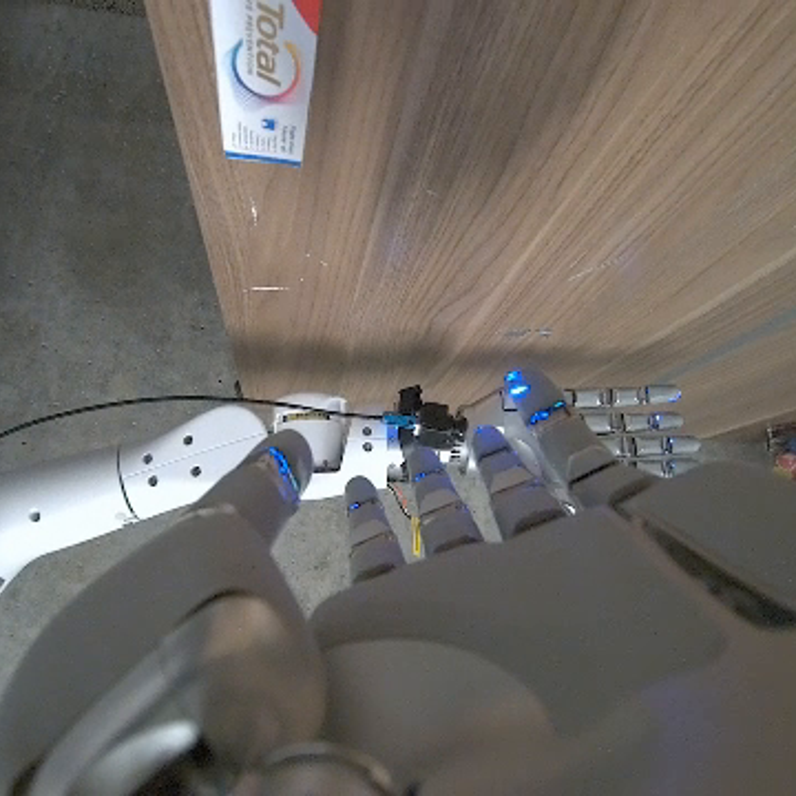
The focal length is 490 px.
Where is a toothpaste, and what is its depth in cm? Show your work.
Pixel: (253, 85)
Endpoints: (217, 82), (310, 82)
Apparent size = 310 − 217 = 93 px
Physical size ≈ 3.4 cm
Depth = focal length × physical size / apparent size = 490 × 3.4 / 93 = 17.9 cm
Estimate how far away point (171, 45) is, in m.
0.196
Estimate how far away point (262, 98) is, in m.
0.186
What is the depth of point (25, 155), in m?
0.928
